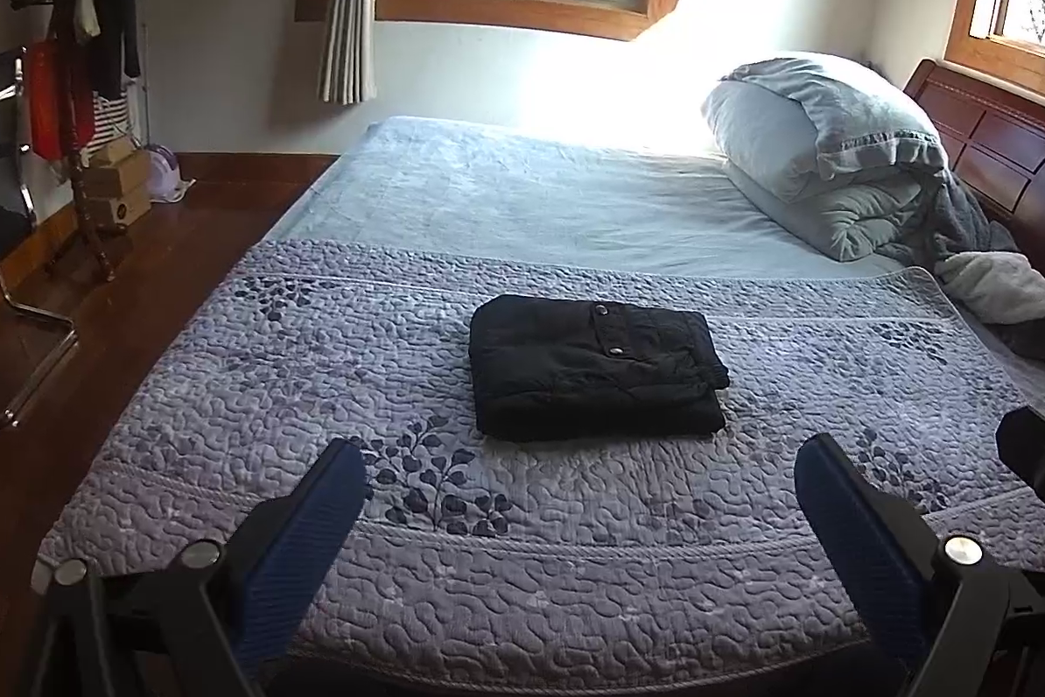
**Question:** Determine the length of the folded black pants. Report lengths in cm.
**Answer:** 34.0 cm.

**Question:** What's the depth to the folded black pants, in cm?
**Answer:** 64.7 cm.

